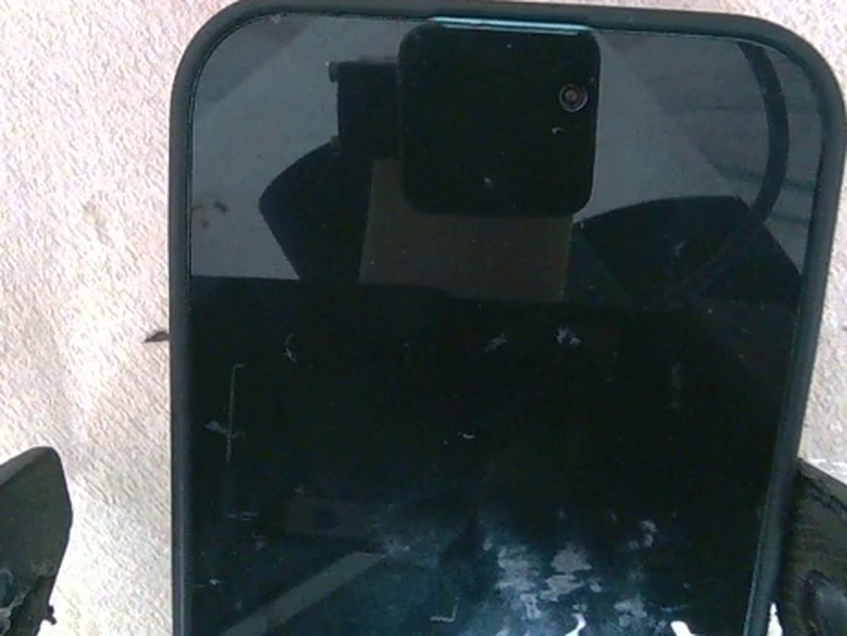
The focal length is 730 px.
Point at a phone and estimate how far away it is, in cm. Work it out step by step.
Location: (498, 250)
Edges: (173, 342), (814, 342)
Span in pixels = 814 - 173 = 641 px
Real span ~ 7.4 cm
Distance from the camera = focal length * real span / span in pixels = 730 * 7.4 / 641 = 8.4 cm
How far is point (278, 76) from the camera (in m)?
0.08
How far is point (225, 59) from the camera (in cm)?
8.0
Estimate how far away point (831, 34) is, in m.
0.09
